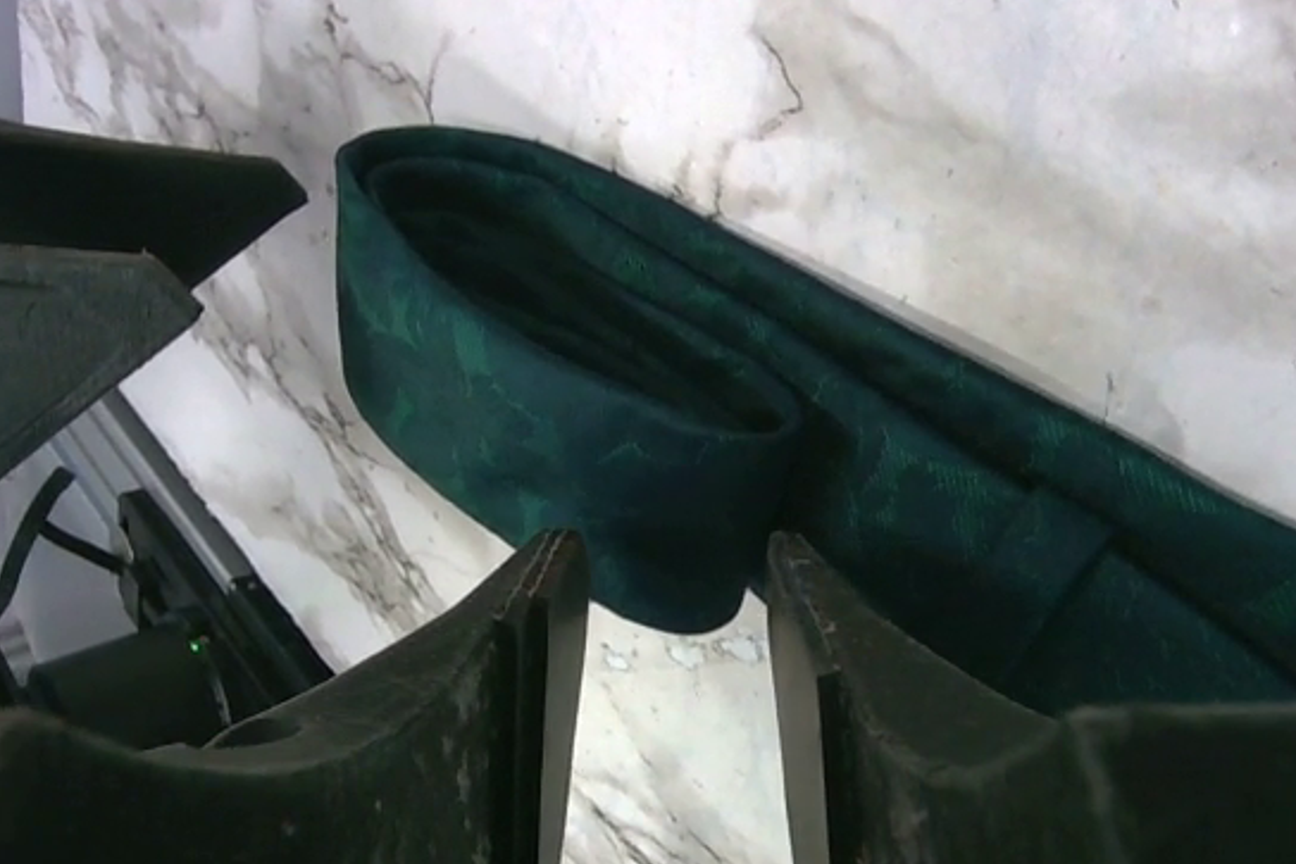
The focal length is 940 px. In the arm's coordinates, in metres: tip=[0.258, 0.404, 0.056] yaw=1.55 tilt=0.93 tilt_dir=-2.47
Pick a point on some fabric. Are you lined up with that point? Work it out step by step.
Fabric: at (513, 377)
Spot straight below the gripper: (699, 544)
Offset right in the image ≈ -0.027 m
Offset up in the image ≈ 0.027 m
Image right, in the arm's axes = (cos(yaw), sin(yaw)) = (cos(1.55), sin(1.55)) = (0.021, 1.000)
Image up, in the arm's axes = (-sin(yaw), cos(yaw)) = (-1.000, 0.021)
Move = offset right × image right + offset up × image up = -0.027 × (0.021, 1.000) + 0.027 × (-1.000, 0.021) = (-0.028, -0.026) m
Target = tip + move = (0.258, 0.404) + (-0.028, -0.026) = (0.230, 0.378) m
Length of the move = √((-0.028)² + (-0.026)²) = 0.038 m
Lined up (within 0.02 m)? 0.038 ≥ 0.02, so no
